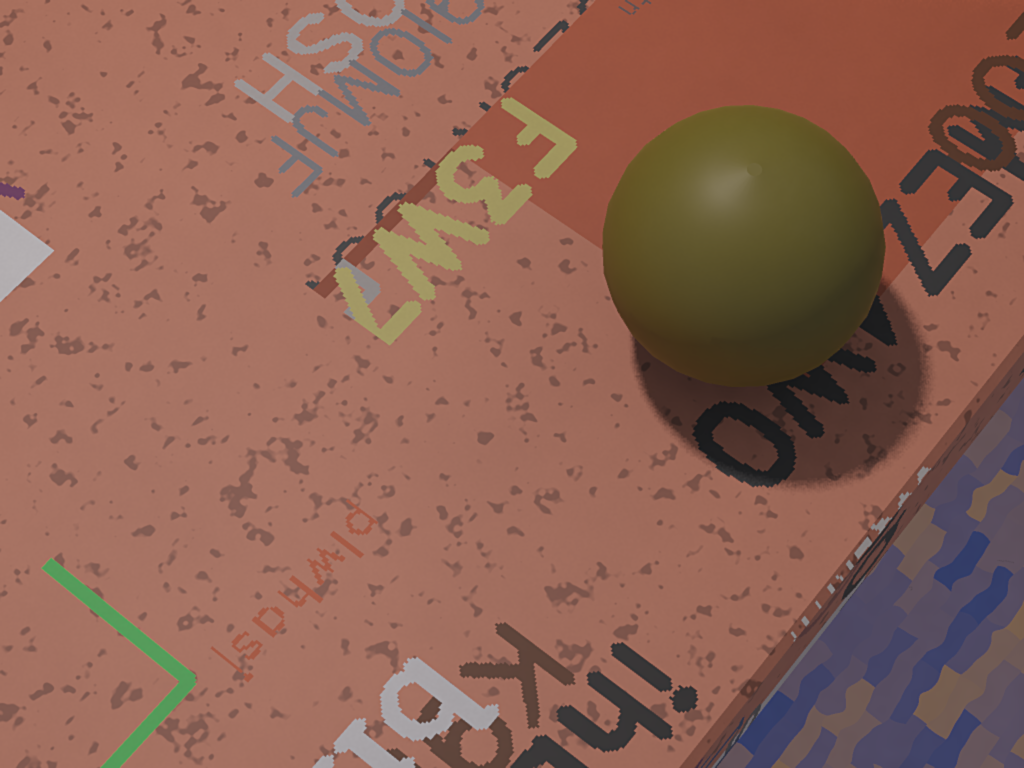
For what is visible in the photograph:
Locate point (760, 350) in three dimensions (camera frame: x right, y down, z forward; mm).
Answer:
(48, -6, 406)

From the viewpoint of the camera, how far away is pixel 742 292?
0.40m

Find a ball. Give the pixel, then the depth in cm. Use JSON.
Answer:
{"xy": [743, 246], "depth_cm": 39.7}

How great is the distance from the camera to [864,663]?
115.1cm

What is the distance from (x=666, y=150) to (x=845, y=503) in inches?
3.22

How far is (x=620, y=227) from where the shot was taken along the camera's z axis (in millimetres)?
412

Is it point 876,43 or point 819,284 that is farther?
point 876,43

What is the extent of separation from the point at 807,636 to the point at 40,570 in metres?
0.16

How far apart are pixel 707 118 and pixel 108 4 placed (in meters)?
0.16

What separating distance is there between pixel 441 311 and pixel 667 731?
104 millimetres

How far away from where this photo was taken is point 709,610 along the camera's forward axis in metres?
0.42

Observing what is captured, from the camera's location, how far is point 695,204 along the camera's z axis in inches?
15.74

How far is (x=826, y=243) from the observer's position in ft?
1.31

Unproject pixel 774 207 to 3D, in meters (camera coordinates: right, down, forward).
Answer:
(0.050, -0.033, 0.397)

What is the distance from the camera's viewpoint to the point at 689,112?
474 millimetres

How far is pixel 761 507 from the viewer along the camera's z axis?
1.409ft

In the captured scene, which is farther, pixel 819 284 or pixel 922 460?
pixel 922 460
